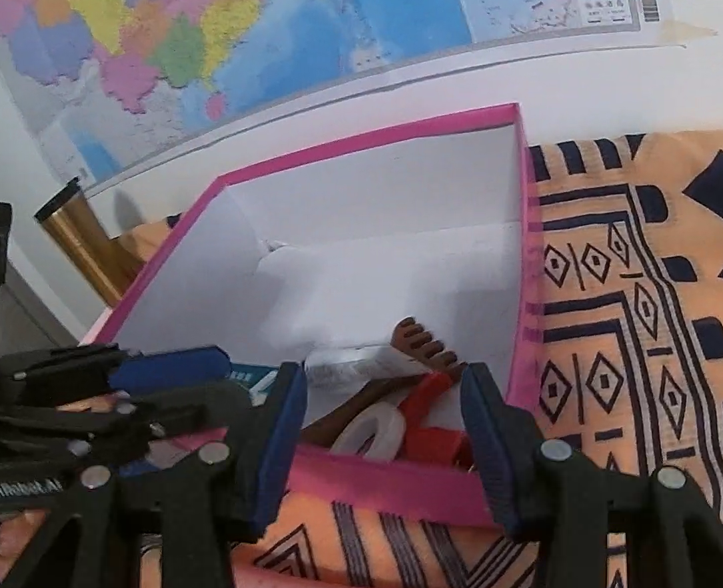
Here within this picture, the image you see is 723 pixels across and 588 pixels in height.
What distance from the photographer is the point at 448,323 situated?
10.92 inches

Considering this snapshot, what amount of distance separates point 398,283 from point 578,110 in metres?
0.201

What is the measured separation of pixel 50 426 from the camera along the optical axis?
0.104 metres

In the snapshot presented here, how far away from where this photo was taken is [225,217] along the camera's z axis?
0.385 m

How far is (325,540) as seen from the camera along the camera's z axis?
0.207 m

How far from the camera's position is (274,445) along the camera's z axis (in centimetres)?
8.3

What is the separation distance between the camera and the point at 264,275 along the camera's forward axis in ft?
1.348

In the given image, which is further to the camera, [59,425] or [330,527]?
[330,527]

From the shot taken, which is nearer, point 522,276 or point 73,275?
point 522,276

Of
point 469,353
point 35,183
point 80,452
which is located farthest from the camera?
point 35,183

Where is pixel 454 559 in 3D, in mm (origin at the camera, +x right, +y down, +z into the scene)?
(45, 135, 172)

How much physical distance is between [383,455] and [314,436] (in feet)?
0.227

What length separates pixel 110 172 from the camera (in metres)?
0.542

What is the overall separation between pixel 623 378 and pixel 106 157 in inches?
26.76

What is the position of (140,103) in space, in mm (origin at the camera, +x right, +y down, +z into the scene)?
(-277, -230, 415)

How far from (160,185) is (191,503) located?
1.813ft

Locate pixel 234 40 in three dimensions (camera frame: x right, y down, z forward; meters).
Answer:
(-0.123, -0.236, 0.320)

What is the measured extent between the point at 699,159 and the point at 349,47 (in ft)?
0.960

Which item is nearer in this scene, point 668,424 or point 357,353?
point 668,424

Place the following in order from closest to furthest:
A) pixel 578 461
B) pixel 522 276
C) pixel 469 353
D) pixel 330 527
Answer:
pixel 578 461
pixel 522 276
pixel 330 527
pixel 469 353

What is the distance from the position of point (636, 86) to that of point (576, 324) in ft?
0.617

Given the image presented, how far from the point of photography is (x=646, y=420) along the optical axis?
175 mm

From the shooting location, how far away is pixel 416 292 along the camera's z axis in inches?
12.26
